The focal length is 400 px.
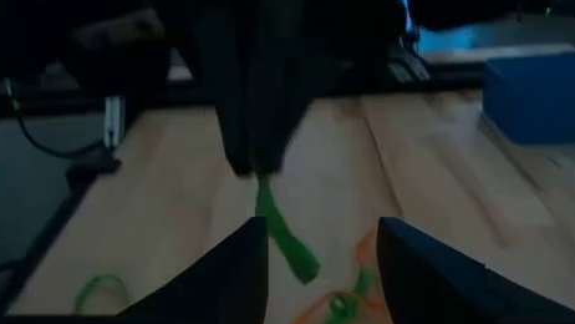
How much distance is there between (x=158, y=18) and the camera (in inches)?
5.81

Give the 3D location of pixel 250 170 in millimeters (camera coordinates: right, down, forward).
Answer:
(-10, 2, 107)

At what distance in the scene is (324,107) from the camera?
0.60 metres

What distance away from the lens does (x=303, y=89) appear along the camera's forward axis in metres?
0.13

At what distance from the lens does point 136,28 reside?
16.5cm

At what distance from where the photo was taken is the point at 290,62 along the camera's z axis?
11.8 centimetres

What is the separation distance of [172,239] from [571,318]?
355 mm

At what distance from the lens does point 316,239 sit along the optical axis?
363mm

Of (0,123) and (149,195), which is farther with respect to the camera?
(0,123)

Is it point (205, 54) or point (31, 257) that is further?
point (31, 257)

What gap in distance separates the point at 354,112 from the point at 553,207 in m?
0.28

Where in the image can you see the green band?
(285, 234)

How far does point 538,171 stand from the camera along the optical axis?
0.43m

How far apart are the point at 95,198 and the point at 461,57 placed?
23.28 inches

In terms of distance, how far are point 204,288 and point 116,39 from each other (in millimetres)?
136

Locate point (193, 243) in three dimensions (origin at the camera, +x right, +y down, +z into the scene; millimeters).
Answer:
(-86, 74, 369)

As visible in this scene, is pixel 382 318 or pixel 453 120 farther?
pixel 453 120

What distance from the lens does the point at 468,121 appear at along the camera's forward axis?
532 mm
